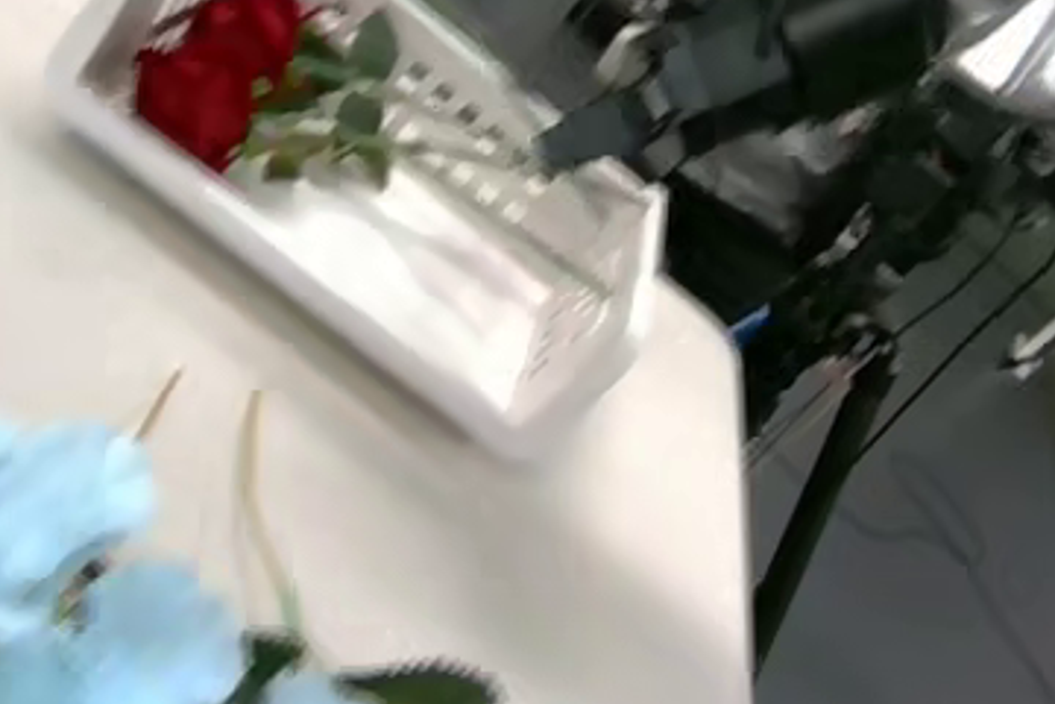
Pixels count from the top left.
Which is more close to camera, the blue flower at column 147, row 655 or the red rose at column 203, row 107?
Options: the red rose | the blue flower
the blue flower
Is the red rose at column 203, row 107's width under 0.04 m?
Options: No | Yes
No
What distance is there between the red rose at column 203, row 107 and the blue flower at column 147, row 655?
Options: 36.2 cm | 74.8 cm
36.2 cm
